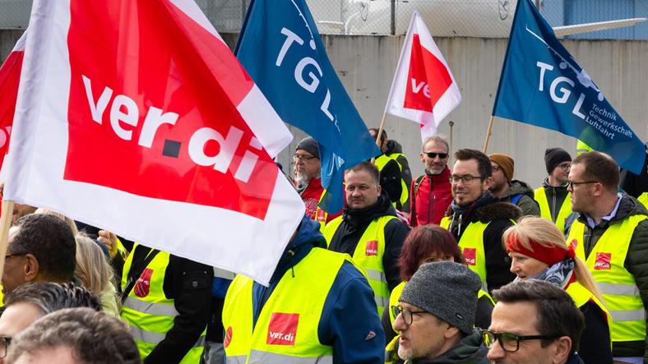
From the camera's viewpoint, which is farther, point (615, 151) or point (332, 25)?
point (332, 25)

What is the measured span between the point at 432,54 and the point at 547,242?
604 centimetres

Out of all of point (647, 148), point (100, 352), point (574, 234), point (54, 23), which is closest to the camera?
point (100, 352)

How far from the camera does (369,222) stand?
7.68 metres

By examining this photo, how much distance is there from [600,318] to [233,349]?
1.59m

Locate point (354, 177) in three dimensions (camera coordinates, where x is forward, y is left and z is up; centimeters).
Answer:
(750, -19, 3)

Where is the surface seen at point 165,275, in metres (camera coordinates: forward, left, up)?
(6.49, 0.84, -0.50)

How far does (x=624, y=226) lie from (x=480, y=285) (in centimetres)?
271

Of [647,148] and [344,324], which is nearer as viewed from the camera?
[344,324]

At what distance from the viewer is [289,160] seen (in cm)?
1711

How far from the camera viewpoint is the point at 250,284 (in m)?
5.31

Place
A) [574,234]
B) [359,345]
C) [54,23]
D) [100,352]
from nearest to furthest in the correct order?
1. [100,352]
2. [54,23]
3. [359,345]
4. [574,234]

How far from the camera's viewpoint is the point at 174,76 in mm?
4319

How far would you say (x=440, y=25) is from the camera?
2174 cm

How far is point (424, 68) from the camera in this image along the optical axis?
440 inches

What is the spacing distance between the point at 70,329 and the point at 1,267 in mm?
955

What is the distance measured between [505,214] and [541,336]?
4109mm

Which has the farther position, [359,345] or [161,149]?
[359,345]

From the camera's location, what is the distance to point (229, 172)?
14.0 feet

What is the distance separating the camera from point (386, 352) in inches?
237

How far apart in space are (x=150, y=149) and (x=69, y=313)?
1.50 m

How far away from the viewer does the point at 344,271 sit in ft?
16.9

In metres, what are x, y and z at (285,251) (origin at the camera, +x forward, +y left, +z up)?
(5.11, 0.16, -0.29)
